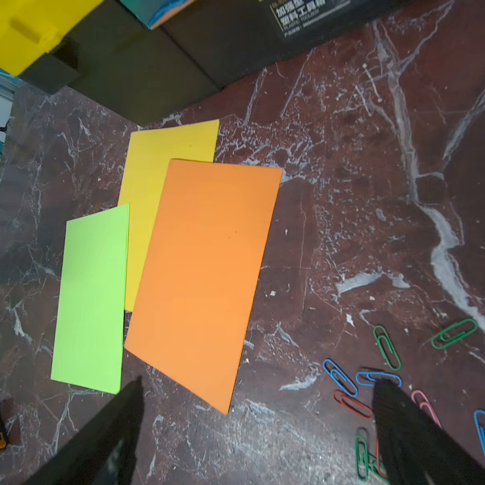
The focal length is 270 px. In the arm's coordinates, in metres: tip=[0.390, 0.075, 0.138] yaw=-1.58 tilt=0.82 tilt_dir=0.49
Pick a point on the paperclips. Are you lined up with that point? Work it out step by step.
Paperclips: at (386, 348)
Spot straight below the gripper: (335, 349)
Gap right in the image: about 0.035 m
Gap up in the image: about 0.003 m
Image right, in the arm's axes = (cos(yaw), sin(yaw)) = (cos(-1.58), sin(-1.58)) = (-0.009, -1.000)
Image up, in the arm's axes = (-sin(yaw), cos(yaw)) = (1.000, -0.009)
Move = gap right * image right + gap up * image up = 0.035 * (-0.009, -1.000) + 0.003 * (1.000, -0.009) = (0.003, -0.035) m
Target = tip + move = (0.390, 0.075) + (0.003, -0.035) = (0.393, 0.040) m
Distance to move = sqrt(0.003^2 + (-0.035)^2) = 0.035 m
Lined up (within 0.02 m)? 0.035 >= 0.02, so no
